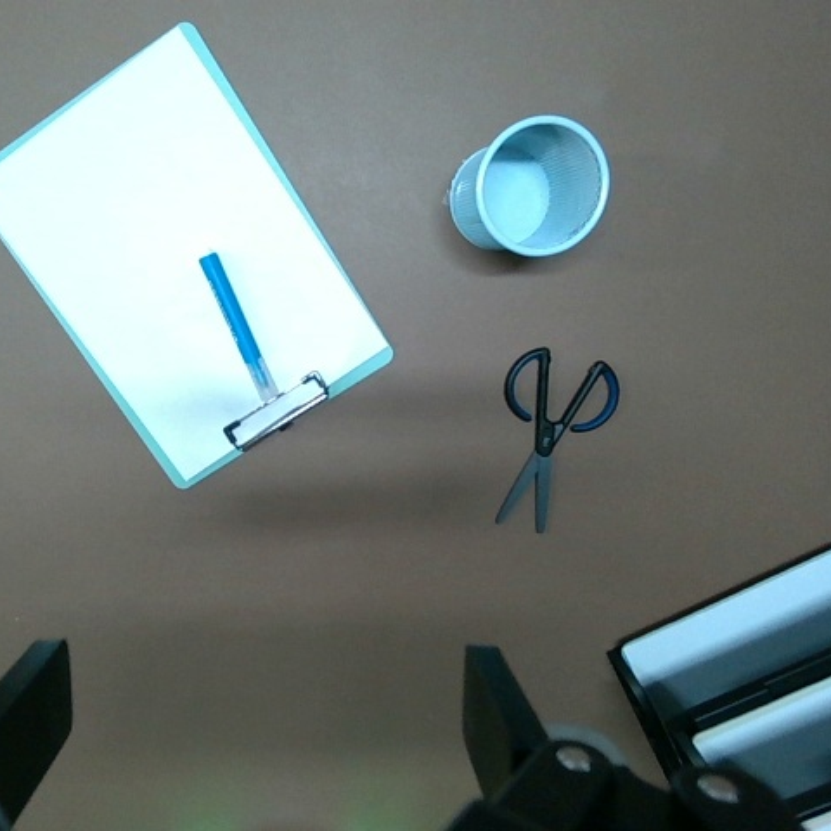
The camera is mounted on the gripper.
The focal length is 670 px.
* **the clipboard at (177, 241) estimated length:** 0.312 metres
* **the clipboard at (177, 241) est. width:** 0.222 metres
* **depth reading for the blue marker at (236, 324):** 0.544 metres
